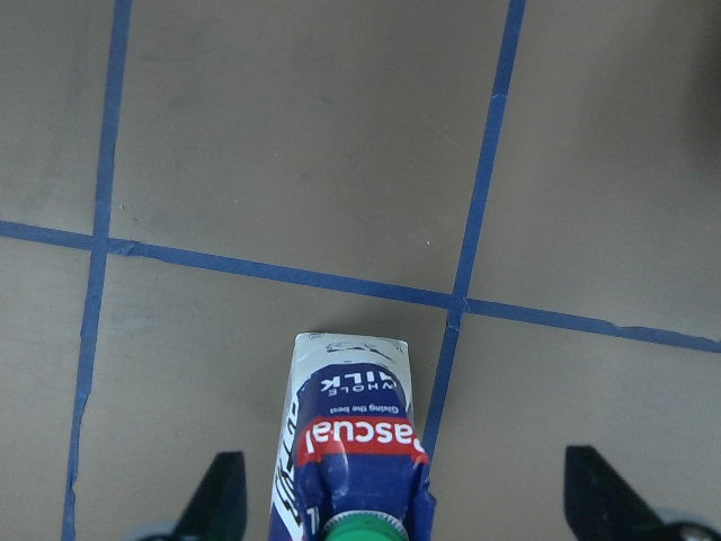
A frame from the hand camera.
**Question:** Next, the distance between pixel column 441, row 58 and pixel column 549, row 426. (in centimeters)
**Answer:** 25.6

**Question:** Next, the distance between pixel column 489, row 227 and pixel column 276, row 33. (in centimeters)
**Answer:** 17.9

**Question:** Next, the distance between pixel column 350, row 232 and pixel column 677, row 434. (in centimeters)
**Answer:** 27.0

